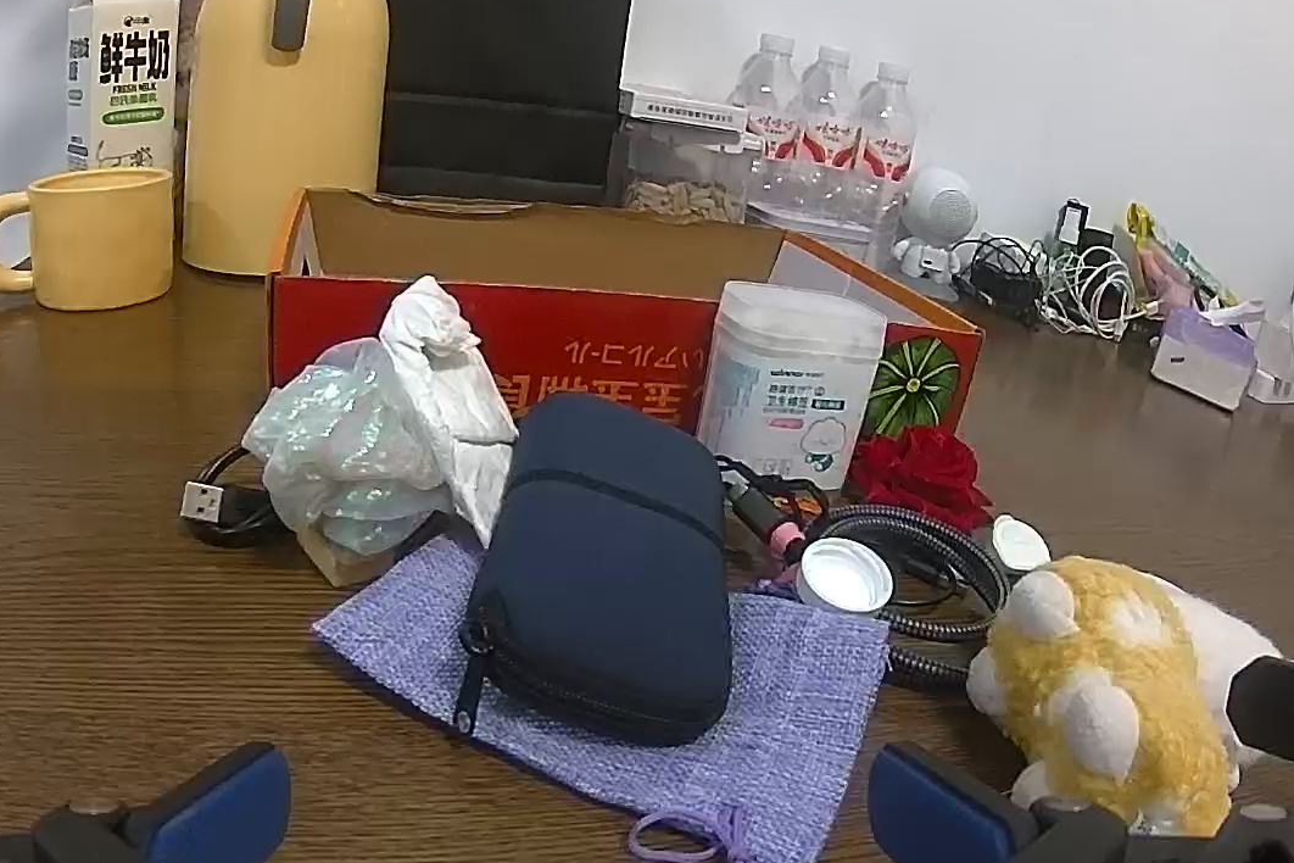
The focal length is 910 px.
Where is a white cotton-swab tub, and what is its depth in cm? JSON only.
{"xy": [791, 387], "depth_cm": 34.0}
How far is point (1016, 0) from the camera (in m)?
0.778
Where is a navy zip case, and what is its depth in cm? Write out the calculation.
Pixel: (606, 569)
Opposite edges: (490, 545), (729, 593)
Apparent size = sqrt((729 - 490)^2 + (593 - 545)^2) = 244 px
Actual size: about 6.8 cm
Depth = focal length * actual size / apparent size = 910 * 6.8 / 244 = 25.4 cm
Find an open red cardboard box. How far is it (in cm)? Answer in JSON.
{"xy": [587, 344], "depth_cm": 36.1}
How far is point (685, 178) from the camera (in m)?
0.719
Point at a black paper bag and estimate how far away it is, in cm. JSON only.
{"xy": [508, 33], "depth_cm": 65.0}
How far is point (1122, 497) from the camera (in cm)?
44.6
